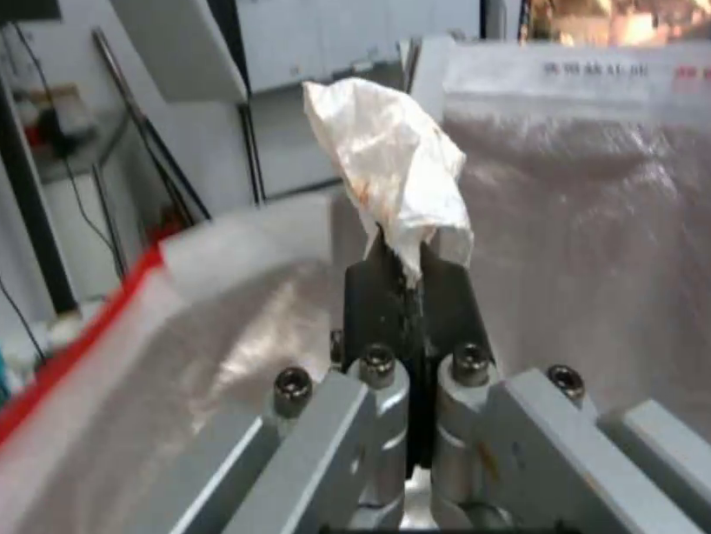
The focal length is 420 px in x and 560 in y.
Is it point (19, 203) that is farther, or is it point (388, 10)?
point (388, 10)

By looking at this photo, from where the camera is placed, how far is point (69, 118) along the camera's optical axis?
1639 millimetres

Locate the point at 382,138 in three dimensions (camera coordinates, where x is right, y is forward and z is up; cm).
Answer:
(0.9, 14.5, 3.3)

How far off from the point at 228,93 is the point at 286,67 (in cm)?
106.9

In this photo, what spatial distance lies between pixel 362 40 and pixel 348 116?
2.731m

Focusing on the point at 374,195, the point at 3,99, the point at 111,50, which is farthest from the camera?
the point at 111,50

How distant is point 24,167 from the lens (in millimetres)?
1065

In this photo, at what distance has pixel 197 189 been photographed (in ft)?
8.831

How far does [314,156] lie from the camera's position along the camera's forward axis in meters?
2.887

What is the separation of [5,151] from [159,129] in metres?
1.552

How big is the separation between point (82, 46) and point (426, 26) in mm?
2042

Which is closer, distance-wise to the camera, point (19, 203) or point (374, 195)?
point (374, 195)

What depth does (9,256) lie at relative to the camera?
3.620 feet

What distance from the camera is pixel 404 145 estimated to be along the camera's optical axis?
0.142 m

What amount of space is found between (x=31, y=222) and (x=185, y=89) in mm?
704

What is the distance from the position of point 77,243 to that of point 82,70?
3.436 ft

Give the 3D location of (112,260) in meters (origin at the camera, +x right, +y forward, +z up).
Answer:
(-0.952, 1.656, 0.020)

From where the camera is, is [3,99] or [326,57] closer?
[3,99]

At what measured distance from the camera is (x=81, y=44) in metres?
2.152

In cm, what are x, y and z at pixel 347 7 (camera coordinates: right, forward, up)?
(-5.1, 258.2, 120.9)

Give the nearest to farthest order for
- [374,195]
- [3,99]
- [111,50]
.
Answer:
[374,195] → [3,99] → [111,50]

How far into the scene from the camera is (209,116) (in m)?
2.570

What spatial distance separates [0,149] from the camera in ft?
3.384
